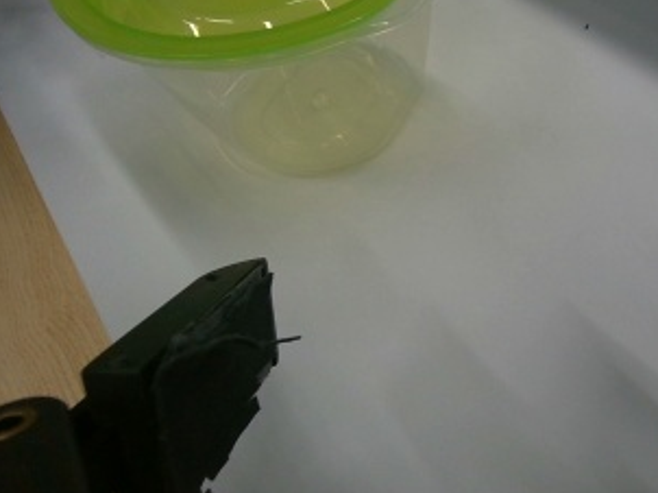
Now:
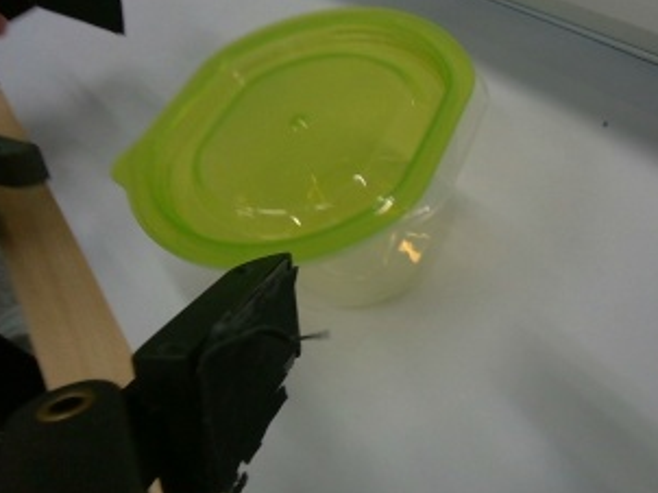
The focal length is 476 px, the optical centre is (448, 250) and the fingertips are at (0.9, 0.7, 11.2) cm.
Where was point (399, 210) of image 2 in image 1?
[354, 19]
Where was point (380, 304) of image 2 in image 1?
[328, 174]
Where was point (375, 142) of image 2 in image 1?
out of view
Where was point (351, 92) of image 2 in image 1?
out of view
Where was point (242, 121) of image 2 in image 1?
out of view
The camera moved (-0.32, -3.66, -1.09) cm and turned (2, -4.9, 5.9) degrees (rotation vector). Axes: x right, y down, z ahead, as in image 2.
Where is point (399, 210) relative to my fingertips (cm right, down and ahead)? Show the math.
In image 1: (354, 19)
Lens distortion: small
With the camera's turn undone = (354, 19) rotated by (-2, 4.9, -5.9) degrees = (375, 51)
Disparity in y = 51 − 210 = -159 px
Pixels from centre = 51 − 250 = -199 px
Depth = (focal length × move down − pixels from centre × move ahead) ÷ disparity = (476 × (-3.66) − (-199) × (-1.09)) ÷ (-159) = (-1742.16 − 216.91) ÷ (-159) = -1959.07 ÷ (-159) = 12.3 cm
Right of the camera = (x − centre x) × depth ÷ focal length = (399 − 448) × 12.3 ÷ 476 = -1.3 cm
Down from the camera = (y − centre y) × depth ÷ focal length = (210 − 250) × 12.3 ÷ 476 = -1.0 cm
Offset = (right, down, depth) − fingertips = (-1.3, -1.0, 12.3) − (0.9, 0.7, 11.2) = (-2.2, -1.7, 1.1) cm
Would closing now pinch that exact spot? no
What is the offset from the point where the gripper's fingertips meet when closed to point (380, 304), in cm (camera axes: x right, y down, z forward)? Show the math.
In image 1: (328, 174)
Lens distortion: small
With the camera's turn undone = (328, 174) rotated by (-2, 4.9, -5.9) degrees = (365, 203)
Disparity in y = 203 − 304 = -101 px
Pixels from centre = 203 − 250 = -47 px
Depth = (focal length × move down − pixels from centre × move ahead) ÷ disparity = (476 × (-3.66) − (-47) × (-1.09)) ÷ (-101) = (-1742.16 − 51.23) ÷ (-101) = -1793.39 ÷ (-101) = 17.8 cm
Right of the camera = (x − centre x) × depth ÷ focal length = (380 − 448) × 17.8 ÷ 476 = -2.5 cm
Down from the camera = (y − centre y) × depth ÷ focal length = (304 − 250) × 17.8 ÷ 476 = 2.0 cm
Offset = (right, down, depth) − fingertips = (-2.5, 2.0, 17.8) − (0.9, 0.7, 11.2) = (-3.4, 1.3, 6.6) cm
Would closing now pinch that exact spot? no
